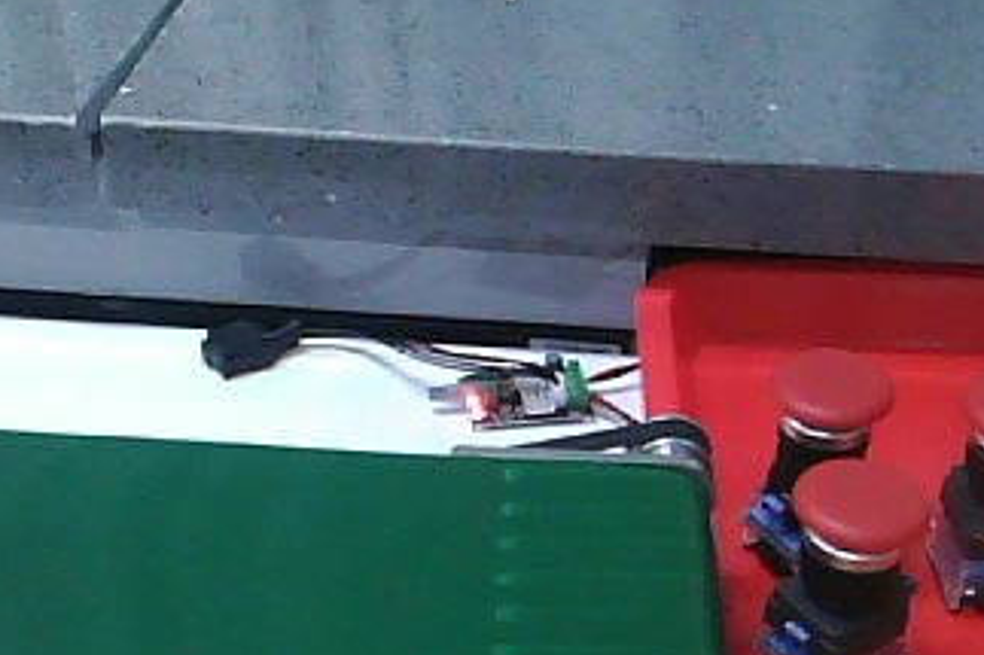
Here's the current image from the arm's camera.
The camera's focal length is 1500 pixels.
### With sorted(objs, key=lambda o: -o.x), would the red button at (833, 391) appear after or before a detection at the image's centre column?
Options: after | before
before

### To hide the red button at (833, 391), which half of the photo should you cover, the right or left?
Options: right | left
right

